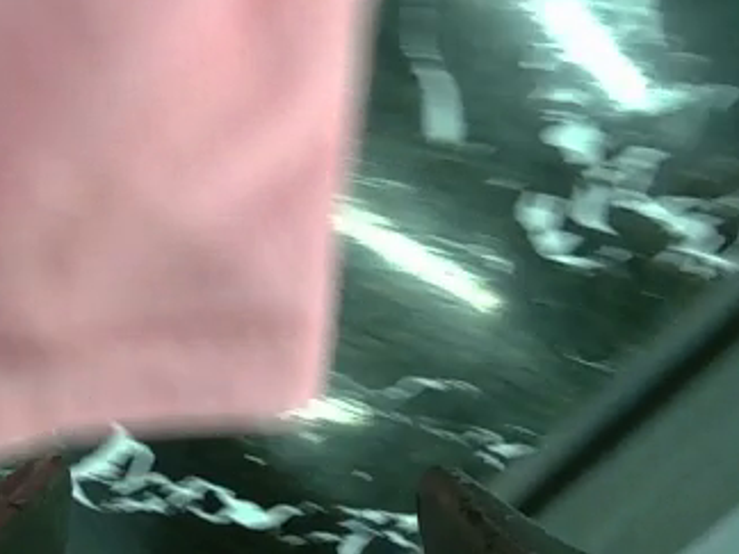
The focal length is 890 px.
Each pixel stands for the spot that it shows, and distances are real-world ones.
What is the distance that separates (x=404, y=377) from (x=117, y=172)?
10.5 centimetres

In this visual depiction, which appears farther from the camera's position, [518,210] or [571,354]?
[571,354]

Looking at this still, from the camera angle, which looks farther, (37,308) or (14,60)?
(37,308)

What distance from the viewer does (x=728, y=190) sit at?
238mm

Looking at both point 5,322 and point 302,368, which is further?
point 302,368

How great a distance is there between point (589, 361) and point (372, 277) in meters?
0.093

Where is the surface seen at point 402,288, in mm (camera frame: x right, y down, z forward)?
(7, 3, 204)

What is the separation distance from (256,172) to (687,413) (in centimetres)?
21.0

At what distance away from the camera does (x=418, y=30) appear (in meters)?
0.162

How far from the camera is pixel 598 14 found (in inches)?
7.09

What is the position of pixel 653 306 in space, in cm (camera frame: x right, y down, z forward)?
(7.8, 0.9, 25.8)

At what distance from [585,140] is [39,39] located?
11.9 centimetres

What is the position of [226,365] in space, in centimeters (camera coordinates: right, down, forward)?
(-3.0, 1.9, 18.5)

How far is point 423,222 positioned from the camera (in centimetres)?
19.3

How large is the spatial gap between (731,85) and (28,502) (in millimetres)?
175

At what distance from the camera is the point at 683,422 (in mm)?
315

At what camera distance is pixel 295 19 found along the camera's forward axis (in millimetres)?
143

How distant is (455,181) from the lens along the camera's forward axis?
0.191m

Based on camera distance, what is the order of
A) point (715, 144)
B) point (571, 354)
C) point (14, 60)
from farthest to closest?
1. point (571, 354)
2. point (715, 144)
3. point (14, 60)

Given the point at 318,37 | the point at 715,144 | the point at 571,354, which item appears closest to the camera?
the point at 318,37

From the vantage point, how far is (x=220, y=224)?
161mm

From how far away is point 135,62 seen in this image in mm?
135

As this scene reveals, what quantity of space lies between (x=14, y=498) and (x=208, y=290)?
65mm
